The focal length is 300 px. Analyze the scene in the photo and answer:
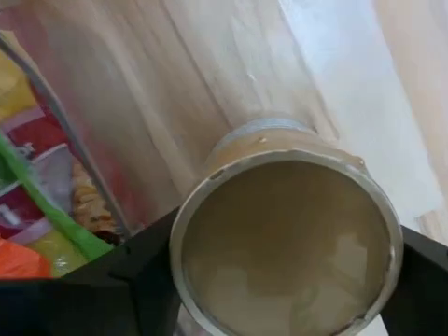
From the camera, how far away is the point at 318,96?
167 mm

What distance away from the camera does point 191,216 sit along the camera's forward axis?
0.247 feet

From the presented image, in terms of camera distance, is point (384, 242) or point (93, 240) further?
point (93, 240)

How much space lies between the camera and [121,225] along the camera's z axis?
0.16 meters

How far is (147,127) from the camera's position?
0.18 meters

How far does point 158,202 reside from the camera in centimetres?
19.2

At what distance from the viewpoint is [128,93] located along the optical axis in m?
0.18

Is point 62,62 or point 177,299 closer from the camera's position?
point 177,299

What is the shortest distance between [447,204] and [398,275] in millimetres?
141

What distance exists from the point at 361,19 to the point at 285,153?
5.03 inches

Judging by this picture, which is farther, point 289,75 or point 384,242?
point 289,75

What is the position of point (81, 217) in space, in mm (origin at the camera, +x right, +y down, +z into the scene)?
(-62, 21, 137)

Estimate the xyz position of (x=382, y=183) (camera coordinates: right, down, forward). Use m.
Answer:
(0.096, 0.009, 0.176)

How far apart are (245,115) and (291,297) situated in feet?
0.37

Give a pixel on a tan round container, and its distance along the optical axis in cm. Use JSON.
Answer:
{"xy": [285, 237], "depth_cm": 7.8}

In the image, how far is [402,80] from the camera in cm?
16.0

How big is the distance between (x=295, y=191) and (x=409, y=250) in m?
0.03

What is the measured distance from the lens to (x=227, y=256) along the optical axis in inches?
3.15
